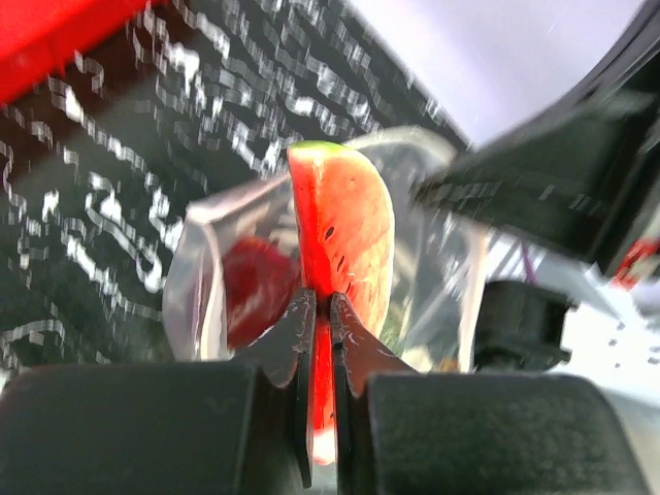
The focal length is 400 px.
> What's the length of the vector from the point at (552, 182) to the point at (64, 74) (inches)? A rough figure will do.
Around 17 in, point to point.
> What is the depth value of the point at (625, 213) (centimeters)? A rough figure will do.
I'd say 15 cm.
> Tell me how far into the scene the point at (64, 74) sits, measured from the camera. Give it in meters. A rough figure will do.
About 0.38 m from the camera.
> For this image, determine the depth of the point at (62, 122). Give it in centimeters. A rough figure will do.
Roughly 37 cm.
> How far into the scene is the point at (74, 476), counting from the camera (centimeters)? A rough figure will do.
Its depth is about 3 cm.
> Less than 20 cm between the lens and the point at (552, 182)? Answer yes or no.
yes
